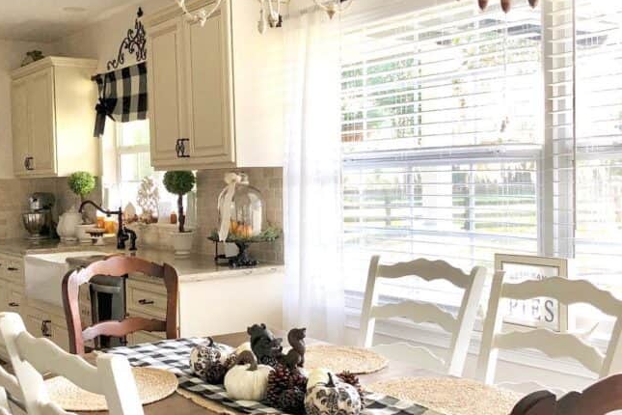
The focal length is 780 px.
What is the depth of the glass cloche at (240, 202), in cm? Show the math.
Opposite edges: (241, 172), (241, 236)
Actual span ≈ 31.0 cm
Span in pixels = 236 − 172 = 64 px
Distance = focal length × actual span ÷ span in pixels = 780 × 31.0 ÷ 64 = 377.8 cm
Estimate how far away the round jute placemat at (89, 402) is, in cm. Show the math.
Opposite edges: (48, 395), (178, 381)
Actual span ≈ 32.6 cm
Span in pixels = √((178 − 48)² + (395 − 381)²) = 131 px
Distance = focal length × actual span ÷ span in pixels = 780 × 32.6 ÷ 131 = 194.1 cm
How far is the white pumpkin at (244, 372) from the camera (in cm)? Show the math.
Opposite edges: (247, 349), (247, 401)
Actual span ≈ 12.1 cm
Span in pixels = 401 − 349 = 52 px
Distance = focal length × actual span ÷ span in pixels = 780 × 12.1 ÷ 52 = 181.5 cm
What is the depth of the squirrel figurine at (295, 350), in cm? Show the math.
Opposite edges: (297, 327), (293, 367)
Actual span ≈ 9.3 cm
Span in pixels = √((297 − 293)² + (367 − 327)²) = 40 px
Distance = focal length × actual span ÷ span in pixels = 780 × 9.3 ÷ 40 = 181.4 cm
